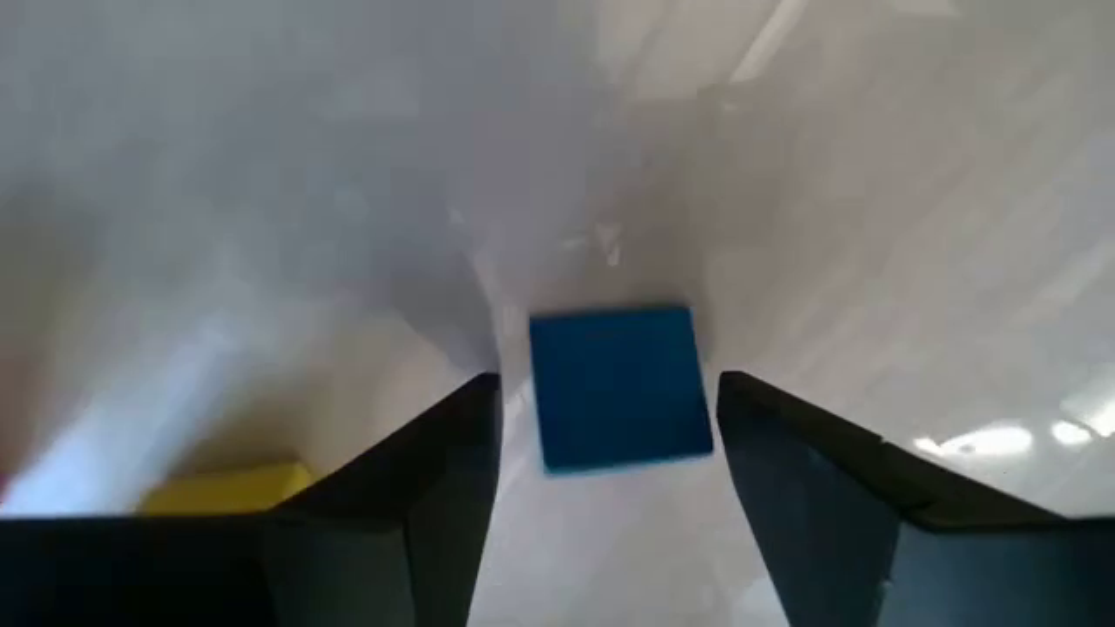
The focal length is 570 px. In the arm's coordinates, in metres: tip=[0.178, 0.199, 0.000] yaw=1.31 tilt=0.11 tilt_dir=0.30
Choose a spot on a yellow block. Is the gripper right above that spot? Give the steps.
Yellow block: at (241, 490)
Going straight down, the gripper lands at: (607, 410)
Gap right in the picture ≈ -0.075 m
Gap up in the picture ≈ -0.020 m
Picture right, in the arm's axes = (cos(yaw), sin(yaw)) = (cos(1.31), sin(1.31)) = (0.258, 0.966)
Picture up, in the arm's axes = (-sin(yaw), cos(yaw)) = (-0.966, 0.258)
Move = gap right * picture right + gap up * picture up = -0.075 * (0.258, 0.966) + (-0.020) * (-0.966, 0.258) = (0.000, -0.078) m
New position = tip + move = (0.178, 0.199) + (0.000, -0.078) = (0.178, 0.121) m
Distance to move = sqrt(0.000^2 + (-0.078)^2) = 0.078 m
Lined up (within 0.02 m)? 0.078 >= 0.02, so no
